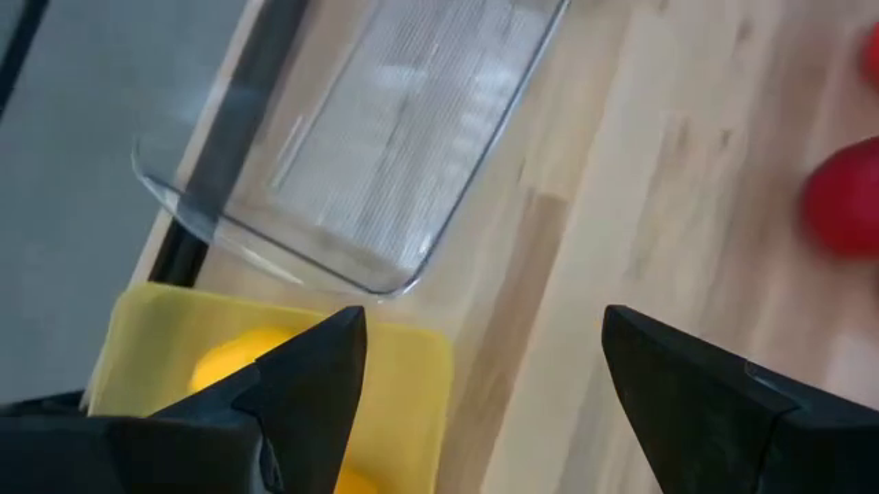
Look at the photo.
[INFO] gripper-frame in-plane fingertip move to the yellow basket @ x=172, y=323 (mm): 180 to the left, 80 down
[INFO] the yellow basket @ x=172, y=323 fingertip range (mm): 245
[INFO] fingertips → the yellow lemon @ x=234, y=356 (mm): 196
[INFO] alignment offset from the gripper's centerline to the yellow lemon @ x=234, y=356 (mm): 130 to the left, 86 down
